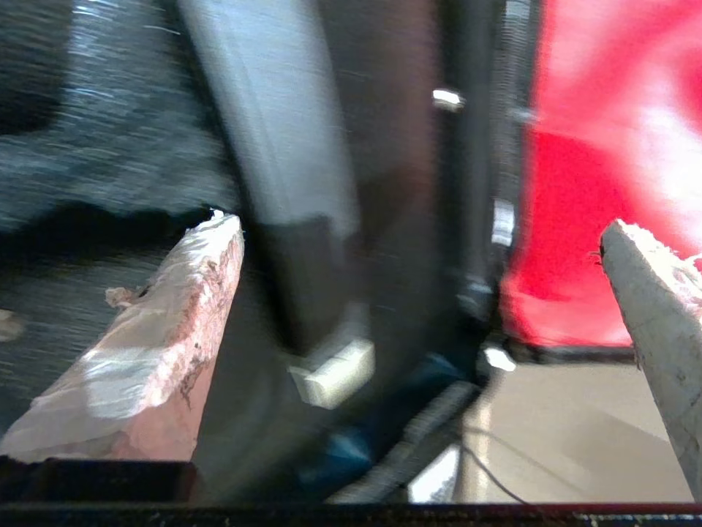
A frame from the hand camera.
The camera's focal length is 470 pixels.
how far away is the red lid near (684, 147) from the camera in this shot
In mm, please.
184 millimeters.
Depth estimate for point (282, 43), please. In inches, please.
5.5 inches.
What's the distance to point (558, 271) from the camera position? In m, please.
0.235 meters.
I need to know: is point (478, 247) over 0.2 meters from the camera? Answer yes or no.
Yes.
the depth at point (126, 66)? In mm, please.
120 millimeters.
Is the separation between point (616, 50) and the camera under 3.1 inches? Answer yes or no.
No.
